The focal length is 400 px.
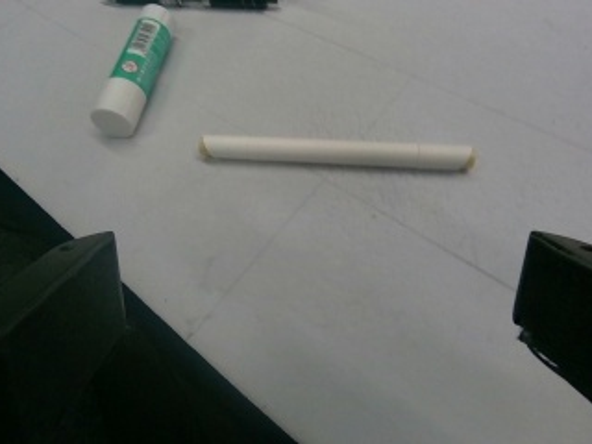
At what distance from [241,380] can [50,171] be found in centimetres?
17.4

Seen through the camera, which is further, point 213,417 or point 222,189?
point 222,189

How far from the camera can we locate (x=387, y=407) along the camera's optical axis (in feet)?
0.544

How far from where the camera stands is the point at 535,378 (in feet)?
0.544

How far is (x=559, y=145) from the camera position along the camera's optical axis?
0.217m

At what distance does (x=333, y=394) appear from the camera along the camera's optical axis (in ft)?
0.556

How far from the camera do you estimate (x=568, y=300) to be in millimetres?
81

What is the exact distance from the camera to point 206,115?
0.814 feet

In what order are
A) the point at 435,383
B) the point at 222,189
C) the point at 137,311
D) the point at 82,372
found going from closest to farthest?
the point at 82,372 → the point at 435,383 → the point at 137,311 → the point at 222,189

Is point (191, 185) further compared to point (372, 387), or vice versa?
point (191, 185)

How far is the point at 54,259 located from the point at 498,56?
26.8 centimetres

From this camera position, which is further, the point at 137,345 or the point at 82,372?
the point at 137,345

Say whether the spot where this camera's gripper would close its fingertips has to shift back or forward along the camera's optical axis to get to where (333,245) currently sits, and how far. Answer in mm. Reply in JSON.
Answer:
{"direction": "forward", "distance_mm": 88}

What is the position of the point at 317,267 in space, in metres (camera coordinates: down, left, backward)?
(0.022, -0.010, -0.196)

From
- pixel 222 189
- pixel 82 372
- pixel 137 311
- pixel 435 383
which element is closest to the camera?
pixel 82 372

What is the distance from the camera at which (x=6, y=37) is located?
0.308 m

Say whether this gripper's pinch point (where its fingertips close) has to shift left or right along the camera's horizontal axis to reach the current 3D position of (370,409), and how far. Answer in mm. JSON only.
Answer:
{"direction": "right", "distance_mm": 26}

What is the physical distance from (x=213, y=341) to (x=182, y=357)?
1.7 cm

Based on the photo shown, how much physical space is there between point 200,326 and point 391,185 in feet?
0.393

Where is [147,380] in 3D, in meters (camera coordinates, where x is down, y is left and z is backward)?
(0.072, 0.068, -0.180)

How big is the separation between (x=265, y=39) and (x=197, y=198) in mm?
131

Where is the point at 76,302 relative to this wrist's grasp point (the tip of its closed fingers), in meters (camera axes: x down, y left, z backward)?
(0.006, 0.044, 0.042)

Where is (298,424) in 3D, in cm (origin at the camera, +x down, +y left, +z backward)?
(8.4, -0.1, -16.6)

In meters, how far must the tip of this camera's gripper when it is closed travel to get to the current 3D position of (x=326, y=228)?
0.093

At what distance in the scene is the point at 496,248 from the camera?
0.632ft

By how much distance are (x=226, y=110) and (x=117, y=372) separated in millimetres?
160

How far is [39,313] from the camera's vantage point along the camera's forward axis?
60mm
